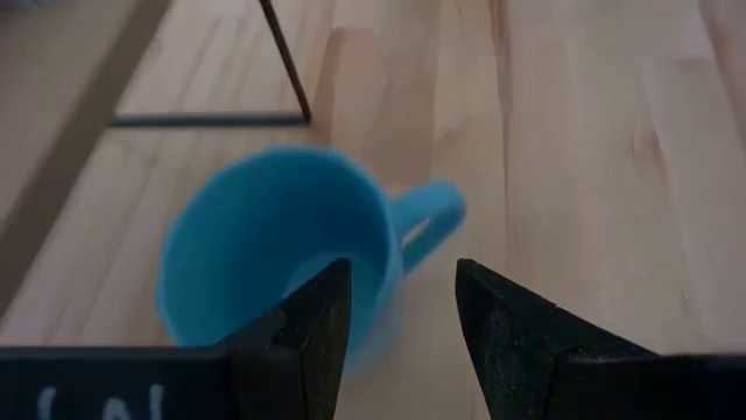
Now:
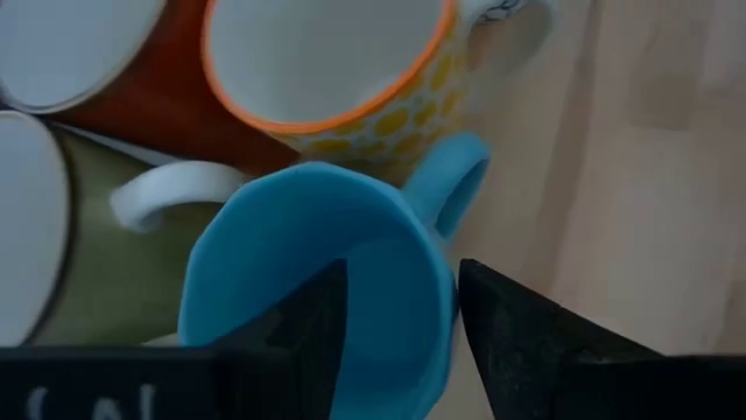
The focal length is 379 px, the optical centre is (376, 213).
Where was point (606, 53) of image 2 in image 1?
[341, 116]
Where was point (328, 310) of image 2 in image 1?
on the gripper
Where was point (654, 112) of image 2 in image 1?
[393, 172]
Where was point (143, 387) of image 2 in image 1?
on the gripper
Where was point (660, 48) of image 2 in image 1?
[392, 108]
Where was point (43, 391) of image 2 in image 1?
on the gripper
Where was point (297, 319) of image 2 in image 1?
on the gripper
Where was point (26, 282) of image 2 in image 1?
out of view
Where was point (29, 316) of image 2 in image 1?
out of view
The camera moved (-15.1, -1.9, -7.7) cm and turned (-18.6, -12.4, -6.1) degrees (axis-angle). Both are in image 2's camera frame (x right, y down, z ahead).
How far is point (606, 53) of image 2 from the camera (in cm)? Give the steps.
Match in image 1: (341, 116)
Lens distortion: small
Corrected for the turn = (341, 116) rotated by (18.6, 12.4, 6.1) degrees = (445, -33)
Parallax in x = 445 - 606 = -161 px
Pixels from centre = 445 - 376 = 69 px
Depth = (focal length * move right - pixels from centre * move ahead) / parallax = (379 * (-15.1) - 69 * (-7.7)) / (-161) = (-5722.9 - (-531.3)) / (-161) = -5191.6 / (-161) = 32.2 cm
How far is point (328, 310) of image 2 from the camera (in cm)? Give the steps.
Match in image 1: it moves with the camera, so can't triangulate
Depth ≈ 7.8 cm
